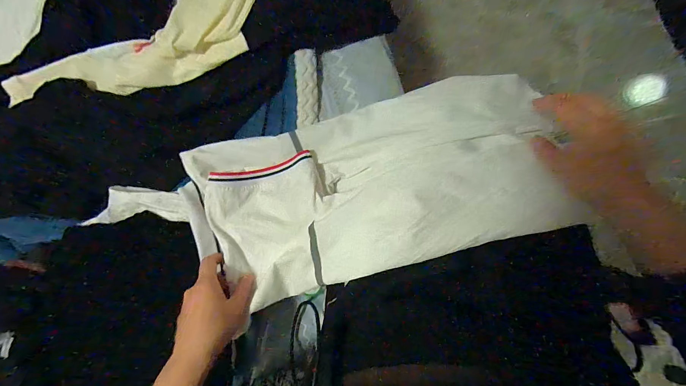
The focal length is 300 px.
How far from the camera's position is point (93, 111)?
452 mm

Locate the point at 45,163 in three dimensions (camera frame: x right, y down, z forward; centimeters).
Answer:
(-49.8, -4.9, 49.5)

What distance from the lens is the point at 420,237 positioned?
0.353 meters

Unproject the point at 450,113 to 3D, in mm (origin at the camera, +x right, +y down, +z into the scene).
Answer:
(149, -109, 409)

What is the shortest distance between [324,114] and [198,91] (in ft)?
0.635

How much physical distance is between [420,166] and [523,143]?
141mm

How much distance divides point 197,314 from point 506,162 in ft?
1.405

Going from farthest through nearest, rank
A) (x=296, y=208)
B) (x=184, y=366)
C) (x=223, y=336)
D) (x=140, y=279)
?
(x=140, y=279) > (x=296, y=208) > (x=223, y=336) > (x=184, y=366)

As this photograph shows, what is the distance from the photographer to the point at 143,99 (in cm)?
45.0

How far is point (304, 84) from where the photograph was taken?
452mm

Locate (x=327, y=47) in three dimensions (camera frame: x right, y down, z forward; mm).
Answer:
(-25, -232, 474)

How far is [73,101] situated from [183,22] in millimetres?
210

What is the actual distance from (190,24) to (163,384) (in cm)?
46.0

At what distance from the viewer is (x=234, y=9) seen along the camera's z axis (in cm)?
42.2

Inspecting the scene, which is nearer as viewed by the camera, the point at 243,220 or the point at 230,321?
the point at 230,321

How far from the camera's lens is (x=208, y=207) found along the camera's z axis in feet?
1.363

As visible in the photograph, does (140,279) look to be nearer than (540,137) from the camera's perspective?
No

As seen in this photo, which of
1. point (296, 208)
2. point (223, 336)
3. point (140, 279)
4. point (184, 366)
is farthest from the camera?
point (140, 279)

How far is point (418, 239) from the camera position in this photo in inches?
13.87

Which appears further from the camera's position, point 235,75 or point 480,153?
point 235,75

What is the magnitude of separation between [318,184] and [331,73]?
0.624 feet

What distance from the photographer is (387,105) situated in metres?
0.449

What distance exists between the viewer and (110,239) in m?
0.427
